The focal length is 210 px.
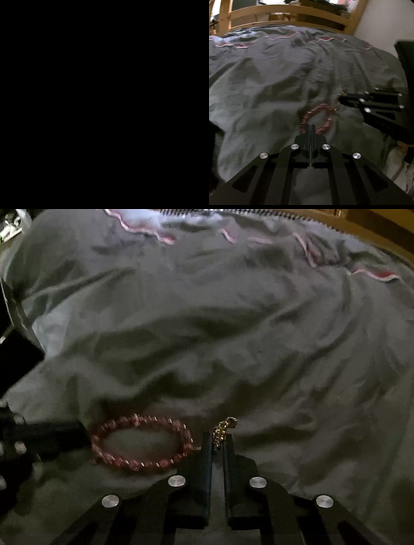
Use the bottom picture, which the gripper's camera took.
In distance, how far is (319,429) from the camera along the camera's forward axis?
0.141m

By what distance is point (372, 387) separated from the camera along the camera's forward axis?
0.139 m

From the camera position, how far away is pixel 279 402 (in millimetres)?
154

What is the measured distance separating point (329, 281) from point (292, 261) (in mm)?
53

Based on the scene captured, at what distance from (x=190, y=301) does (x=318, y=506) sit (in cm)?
16.5

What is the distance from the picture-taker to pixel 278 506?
6.0 cm

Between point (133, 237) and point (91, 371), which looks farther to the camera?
point (133, 237)

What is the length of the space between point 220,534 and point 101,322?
210 mm

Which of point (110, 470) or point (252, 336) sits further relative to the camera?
point (252, 336)

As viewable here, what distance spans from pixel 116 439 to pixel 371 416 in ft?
0.642

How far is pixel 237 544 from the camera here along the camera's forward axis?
10.2 cm

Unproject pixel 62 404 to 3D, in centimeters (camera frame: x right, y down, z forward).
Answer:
(-12.0, 2.1, 14.7)

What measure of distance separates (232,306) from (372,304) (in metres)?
0.175

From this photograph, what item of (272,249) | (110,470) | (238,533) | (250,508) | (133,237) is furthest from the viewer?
(133,237)

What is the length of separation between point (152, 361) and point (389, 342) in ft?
0.736

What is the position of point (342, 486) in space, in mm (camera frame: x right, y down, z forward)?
(92, 74, 111)

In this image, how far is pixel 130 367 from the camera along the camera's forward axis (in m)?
0.155

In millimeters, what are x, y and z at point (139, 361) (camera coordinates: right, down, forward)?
(-51, -12, 155)

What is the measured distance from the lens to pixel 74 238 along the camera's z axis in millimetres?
246

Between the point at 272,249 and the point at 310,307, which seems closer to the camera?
the point at 310,307

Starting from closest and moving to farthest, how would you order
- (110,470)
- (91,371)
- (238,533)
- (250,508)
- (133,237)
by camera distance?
(250,508) → (238,533) → (110,470) → (91,371) → (133,237)

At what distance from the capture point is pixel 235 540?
10.4 cm

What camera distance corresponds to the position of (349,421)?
13.4 cm
